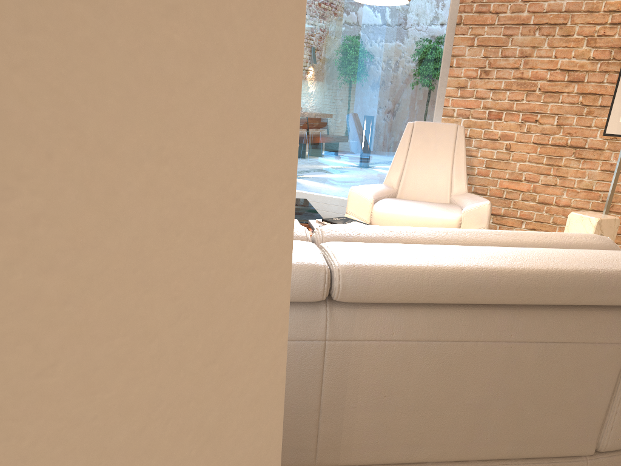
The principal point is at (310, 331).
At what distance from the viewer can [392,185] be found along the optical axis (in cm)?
424

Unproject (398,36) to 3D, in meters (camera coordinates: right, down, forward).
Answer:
(0.75, -2.52, 4.52)

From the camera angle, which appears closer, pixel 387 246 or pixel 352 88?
pixel 387 246

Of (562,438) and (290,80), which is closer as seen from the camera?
(290,80)

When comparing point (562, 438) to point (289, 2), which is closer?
point (289, 2)

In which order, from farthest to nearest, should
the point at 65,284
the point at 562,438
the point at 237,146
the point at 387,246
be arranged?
the point at 562,438
the point at 387,246
the point at 237,146
the point at 65,284

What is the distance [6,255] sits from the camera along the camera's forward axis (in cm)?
38

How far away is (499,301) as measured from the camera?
4.01 ft

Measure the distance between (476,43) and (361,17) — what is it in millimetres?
1102

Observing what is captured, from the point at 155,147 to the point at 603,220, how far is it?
11.6 feet

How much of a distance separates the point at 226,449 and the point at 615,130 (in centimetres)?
422

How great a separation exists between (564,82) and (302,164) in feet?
8.05

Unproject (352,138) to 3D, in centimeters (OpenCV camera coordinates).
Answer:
(40, -183, 501)

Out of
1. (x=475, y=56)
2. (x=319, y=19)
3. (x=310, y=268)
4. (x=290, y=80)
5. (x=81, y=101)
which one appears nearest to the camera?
(x=81, y=101)

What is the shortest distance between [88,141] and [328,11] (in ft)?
16.9

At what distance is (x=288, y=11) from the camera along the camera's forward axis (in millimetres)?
570

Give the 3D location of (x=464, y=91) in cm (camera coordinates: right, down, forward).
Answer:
(125, -195, 429)

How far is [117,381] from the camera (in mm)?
496

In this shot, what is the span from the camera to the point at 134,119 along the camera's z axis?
1.43 feet

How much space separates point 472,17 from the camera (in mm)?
4107

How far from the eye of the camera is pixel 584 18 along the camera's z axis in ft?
12.3

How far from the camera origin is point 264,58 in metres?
0.56

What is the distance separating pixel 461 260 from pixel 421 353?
232 millimetres
